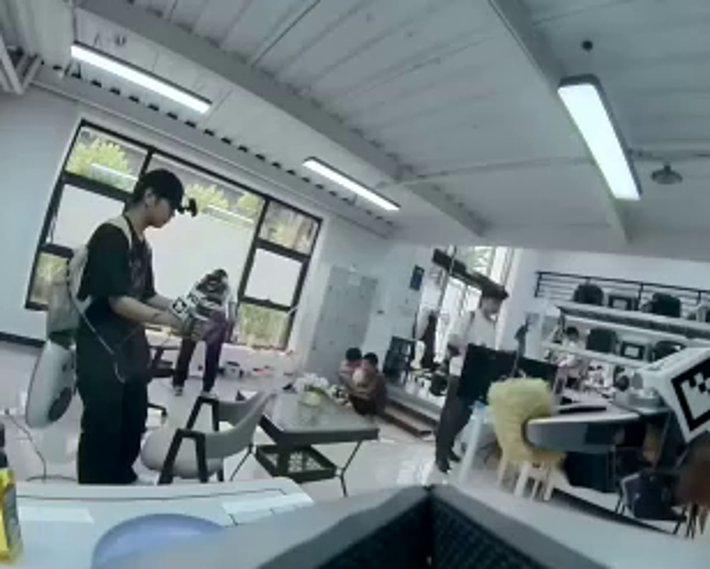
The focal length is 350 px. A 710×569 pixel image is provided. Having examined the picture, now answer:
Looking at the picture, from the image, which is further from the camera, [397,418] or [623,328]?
[397,418]

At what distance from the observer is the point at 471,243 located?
4.398m

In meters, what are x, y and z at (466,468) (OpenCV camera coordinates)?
(0.855, 1.476, 2.442)

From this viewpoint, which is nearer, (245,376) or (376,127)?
(376,127)

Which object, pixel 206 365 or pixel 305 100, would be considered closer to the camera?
pixel 305 100

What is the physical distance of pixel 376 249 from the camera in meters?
5.467

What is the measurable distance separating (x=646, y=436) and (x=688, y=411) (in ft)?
0.140

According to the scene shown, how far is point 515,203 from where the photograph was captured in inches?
139.86

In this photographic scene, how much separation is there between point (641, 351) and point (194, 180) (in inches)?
210.69

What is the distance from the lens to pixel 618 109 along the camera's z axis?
170.3cm

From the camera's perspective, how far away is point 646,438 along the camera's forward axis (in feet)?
0.710

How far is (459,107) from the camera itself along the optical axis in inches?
93.50

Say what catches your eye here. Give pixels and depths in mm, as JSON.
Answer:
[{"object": "plate", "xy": [157, 535], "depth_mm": 495}]

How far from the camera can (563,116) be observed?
6.563 ft

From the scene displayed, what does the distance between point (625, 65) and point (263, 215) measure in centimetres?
445.7

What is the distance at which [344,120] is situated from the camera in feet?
10.037

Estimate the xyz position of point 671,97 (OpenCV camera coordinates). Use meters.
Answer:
(1.756, -1.158, 1.401)

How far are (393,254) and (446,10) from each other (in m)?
4.016
